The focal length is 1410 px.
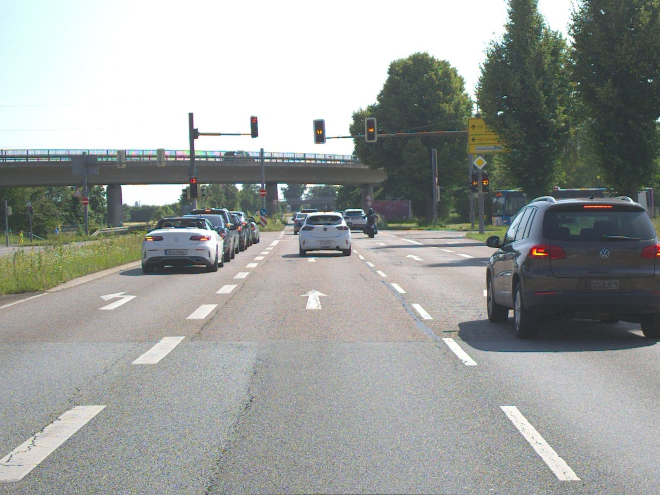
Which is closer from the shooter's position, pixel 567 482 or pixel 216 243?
pixel 567 482

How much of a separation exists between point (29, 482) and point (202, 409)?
3.07 m

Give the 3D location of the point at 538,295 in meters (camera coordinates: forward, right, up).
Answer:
(15.87, 2.35, -0.53)

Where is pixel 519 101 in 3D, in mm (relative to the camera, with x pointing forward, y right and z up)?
(64609, 8699, 6630)

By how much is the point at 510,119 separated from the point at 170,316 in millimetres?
45090

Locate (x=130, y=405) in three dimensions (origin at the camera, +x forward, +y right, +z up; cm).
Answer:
(1110, -156, -123)

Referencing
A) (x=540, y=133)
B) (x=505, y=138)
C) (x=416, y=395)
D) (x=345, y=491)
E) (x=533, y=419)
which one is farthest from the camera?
(x=505, y=138)

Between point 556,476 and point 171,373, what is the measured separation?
19.4 ft

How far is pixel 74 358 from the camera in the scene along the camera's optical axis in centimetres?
1485

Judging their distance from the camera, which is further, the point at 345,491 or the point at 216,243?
the point at 216,243

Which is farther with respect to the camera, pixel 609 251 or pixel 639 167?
pixel 639 167

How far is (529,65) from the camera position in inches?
2548

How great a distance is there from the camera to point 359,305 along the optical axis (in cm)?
2272

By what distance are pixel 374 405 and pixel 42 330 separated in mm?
8174

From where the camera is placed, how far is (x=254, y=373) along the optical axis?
13.4 meters

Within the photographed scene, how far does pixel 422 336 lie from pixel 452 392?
5.44 m

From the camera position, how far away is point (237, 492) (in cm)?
772

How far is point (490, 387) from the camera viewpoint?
490 inches

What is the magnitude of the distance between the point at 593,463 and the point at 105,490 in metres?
2.95

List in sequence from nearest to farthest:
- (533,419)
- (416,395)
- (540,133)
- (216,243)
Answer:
(533,419) < (416,395) < (216,243) < (540,133)

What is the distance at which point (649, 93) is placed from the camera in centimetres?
4580

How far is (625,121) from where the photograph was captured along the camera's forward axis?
46.0m

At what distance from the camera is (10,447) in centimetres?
922
